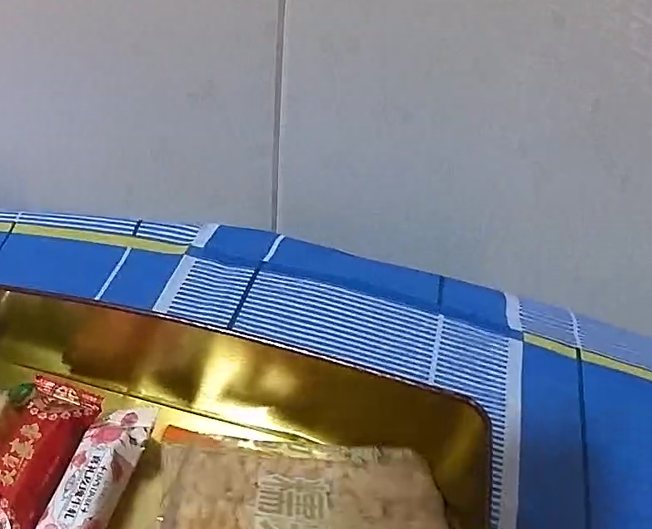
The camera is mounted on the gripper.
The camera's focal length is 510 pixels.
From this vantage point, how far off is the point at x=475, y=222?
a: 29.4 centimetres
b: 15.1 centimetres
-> a
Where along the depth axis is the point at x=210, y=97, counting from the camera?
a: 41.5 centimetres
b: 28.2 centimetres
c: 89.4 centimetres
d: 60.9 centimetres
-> b
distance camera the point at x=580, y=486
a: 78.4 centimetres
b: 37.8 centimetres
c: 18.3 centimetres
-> c
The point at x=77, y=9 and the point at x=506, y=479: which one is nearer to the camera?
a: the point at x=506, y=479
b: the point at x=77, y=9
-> a
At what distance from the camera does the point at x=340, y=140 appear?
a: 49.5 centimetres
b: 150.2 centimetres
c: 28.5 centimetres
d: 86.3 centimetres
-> c
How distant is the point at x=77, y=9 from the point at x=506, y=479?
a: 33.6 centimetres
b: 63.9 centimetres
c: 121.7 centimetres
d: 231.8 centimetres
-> a
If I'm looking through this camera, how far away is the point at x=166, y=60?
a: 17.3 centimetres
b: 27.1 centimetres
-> b
